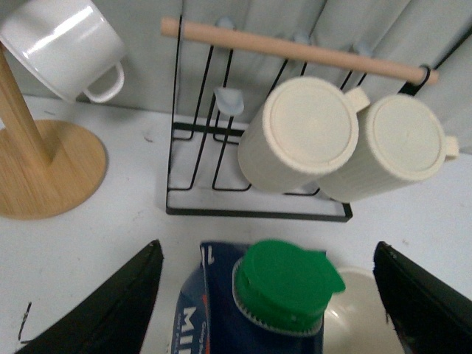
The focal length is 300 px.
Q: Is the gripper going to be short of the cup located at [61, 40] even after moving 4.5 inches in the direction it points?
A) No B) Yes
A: B
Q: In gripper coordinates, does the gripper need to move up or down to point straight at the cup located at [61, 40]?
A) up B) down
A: A
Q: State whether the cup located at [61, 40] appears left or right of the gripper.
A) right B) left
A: B
